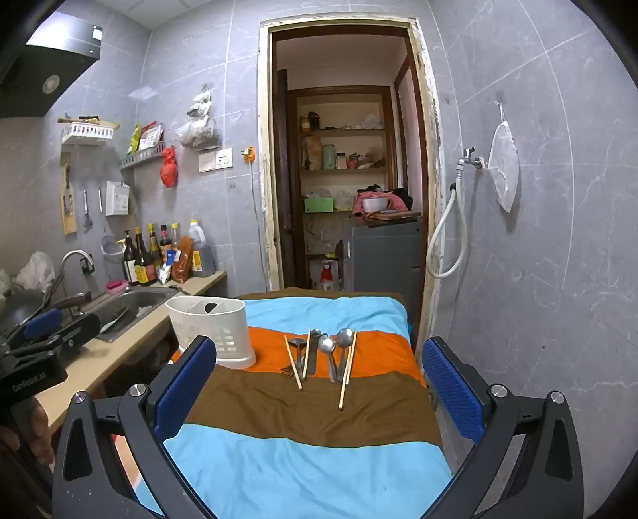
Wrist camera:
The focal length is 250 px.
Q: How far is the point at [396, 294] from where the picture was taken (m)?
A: ~0.729 meters
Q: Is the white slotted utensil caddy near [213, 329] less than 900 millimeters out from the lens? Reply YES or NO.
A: YES
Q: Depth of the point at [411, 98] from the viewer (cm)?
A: ~138.7 centimeters
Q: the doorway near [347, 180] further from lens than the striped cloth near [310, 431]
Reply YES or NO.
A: YES
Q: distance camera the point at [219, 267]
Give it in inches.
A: ~42.7 inches
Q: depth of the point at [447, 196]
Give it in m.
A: ~0.895 meters
